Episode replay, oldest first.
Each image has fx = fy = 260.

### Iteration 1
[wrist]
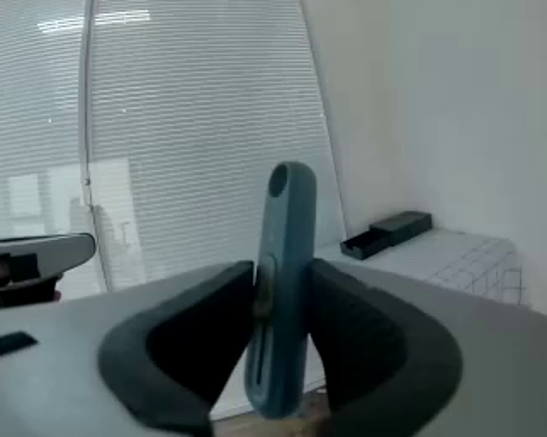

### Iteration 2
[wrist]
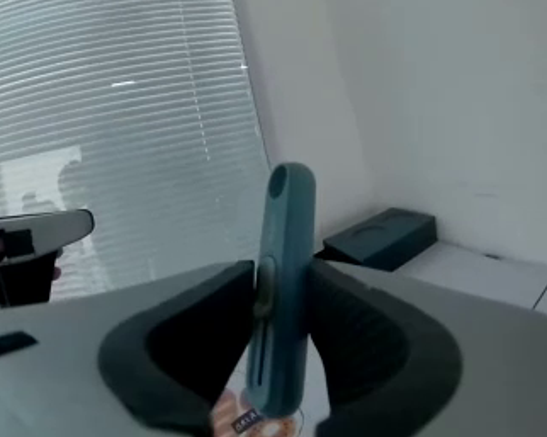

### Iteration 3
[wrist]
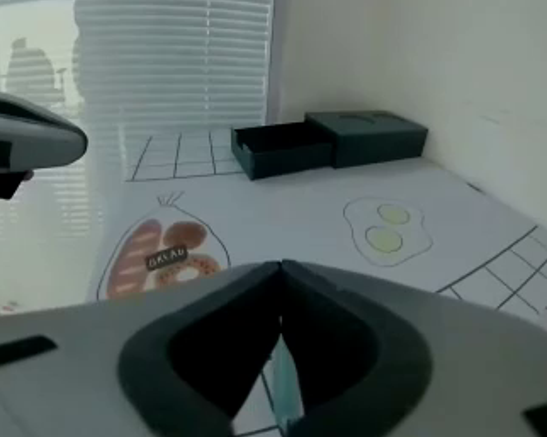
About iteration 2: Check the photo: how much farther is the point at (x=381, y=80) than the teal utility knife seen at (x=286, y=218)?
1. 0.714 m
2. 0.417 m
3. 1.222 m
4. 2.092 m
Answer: 2
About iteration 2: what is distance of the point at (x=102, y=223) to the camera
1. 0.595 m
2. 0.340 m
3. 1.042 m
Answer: 1
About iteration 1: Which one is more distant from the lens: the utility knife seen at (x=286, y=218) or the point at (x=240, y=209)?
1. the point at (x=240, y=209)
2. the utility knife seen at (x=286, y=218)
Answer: 1
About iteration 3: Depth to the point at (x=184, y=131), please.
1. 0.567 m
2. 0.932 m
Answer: 1
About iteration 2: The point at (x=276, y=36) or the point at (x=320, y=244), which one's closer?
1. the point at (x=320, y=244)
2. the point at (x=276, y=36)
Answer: 2
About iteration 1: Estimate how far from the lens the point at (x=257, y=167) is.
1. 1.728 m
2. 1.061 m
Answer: 2
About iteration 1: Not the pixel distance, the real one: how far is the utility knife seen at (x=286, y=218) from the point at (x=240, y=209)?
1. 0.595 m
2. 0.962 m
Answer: 2
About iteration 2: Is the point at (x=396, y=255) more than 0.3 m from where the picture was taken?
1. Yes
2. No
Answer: 1
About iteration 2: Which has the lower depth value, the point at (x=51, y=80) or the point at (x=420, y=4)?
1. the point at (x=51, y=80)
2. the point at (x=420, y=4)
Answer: 2
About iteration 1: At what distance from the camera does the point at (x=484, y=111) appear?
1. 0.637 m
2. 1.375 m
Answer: 1
